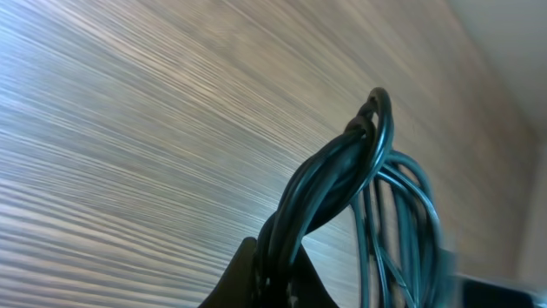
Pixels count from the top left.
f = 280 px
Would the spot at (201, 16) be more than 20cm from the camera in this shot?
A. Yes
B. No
A
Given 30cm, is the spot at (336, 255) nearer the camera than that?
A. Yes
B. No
B
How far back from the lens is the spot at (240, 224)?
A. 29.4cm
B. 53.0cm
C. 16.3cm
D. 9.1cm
A
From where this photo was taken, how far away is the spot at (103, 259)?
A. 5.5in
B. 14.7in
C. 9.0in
C
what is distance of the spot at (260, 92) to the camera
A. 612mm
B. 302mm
B
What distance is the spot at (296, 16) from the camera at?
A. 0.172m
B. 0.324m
B
